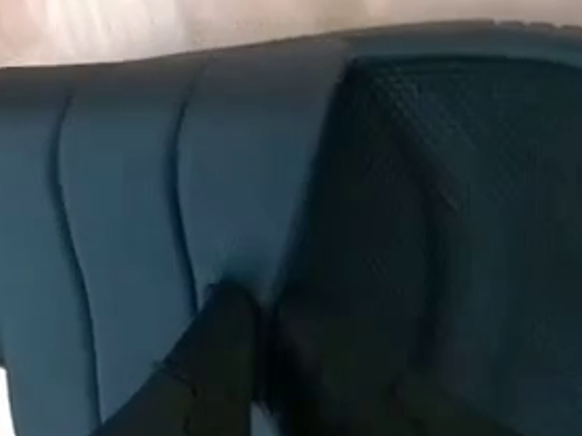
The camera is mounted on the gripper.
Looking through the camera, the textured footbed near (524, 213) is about 12.5 cm away.
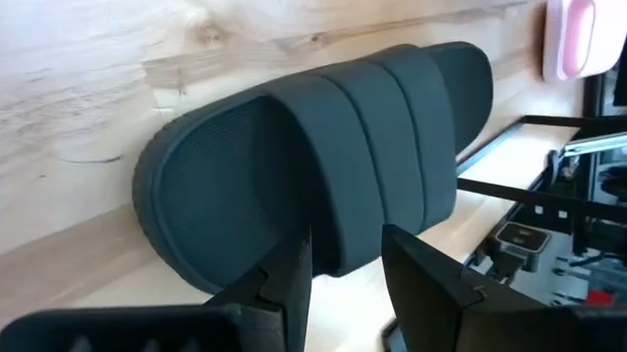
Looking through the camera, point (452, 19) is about 25.9 cm away.
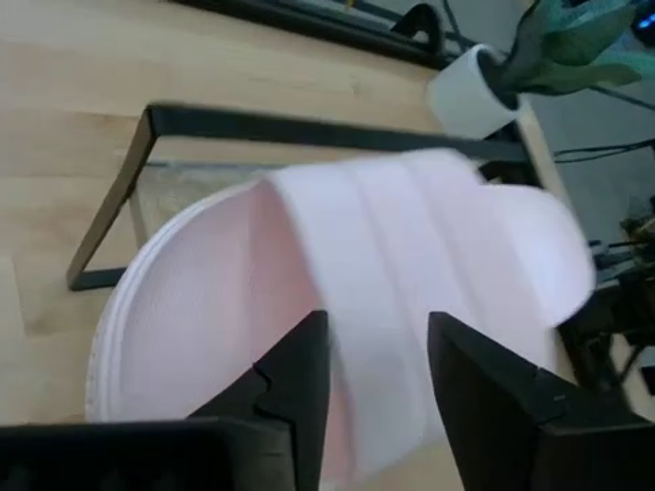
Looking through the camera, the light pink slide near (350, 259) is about 11.7 cm away.
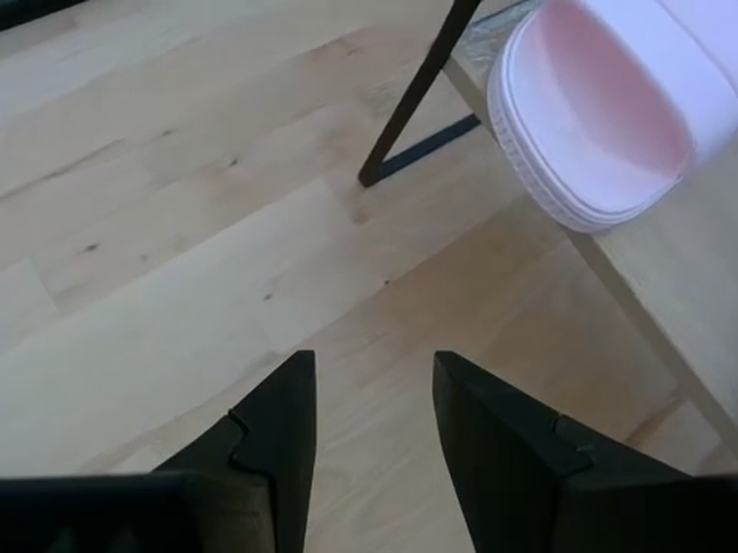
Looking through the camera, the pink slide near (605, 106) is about 21.4 cm away.
